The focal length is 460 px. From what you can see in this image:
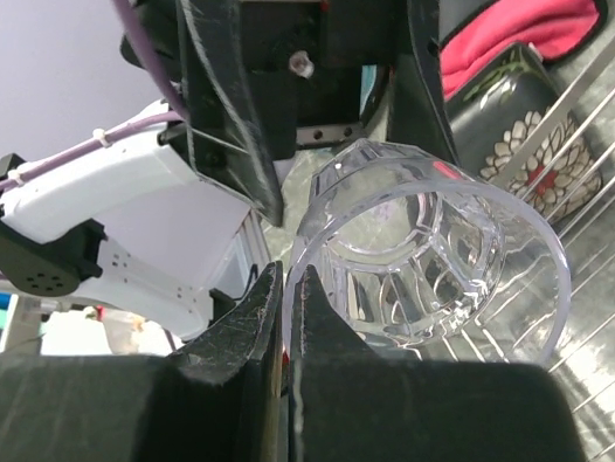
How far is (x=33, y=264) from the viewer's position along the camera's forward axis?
0.439 metres

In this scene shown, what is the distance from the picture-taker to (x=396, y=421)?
3.2 centimetres

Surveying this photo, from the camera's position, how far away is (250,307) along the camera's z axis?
0.103m

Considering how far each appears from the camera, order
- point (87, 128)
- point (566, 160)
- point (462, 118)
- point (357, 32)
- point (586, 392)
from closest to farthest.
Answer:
point (357, 32)
point (586, 392)
point (566, 160)
point (462, 118)
point (87, 128)

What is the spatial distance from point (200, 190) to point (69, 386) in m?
0.882

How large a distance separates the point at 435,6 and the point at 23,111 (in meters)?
0.685

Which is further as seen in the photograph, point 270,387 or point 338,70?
point 338,70

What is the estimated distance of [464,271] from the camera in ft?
0.551

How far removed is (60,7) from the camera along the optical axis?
62.5 cm

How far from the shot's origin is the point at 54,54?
0.659 m

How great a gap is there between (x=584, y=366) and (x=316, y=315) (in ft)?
1.123

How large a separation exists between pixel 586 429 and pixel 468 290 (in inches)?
10.23

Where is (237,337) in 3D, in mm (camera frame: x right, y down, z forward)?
(-13, 20, 86)

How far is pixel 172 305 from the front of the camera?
59.5 centimetres

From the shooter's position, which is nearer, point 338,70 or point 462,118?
point 338,70

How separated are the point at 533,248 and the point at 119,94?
2.385 ft

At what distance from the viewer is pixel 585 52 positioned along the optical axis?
16.12 inches

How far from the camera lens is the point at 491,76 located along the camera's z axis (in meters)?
0.467

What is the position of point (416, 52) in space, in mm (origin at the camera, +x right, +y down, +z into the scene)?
(57, -93, 234)

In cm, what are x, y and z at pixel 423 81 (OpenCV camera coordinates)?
(6.0, -7.7, 23.2)

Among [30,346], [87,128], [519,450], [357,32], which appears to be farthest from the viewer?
[30,346]

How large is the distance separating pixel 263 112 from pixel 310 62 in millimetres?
41

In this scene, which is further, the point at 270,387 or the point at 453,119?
the point at 453,119
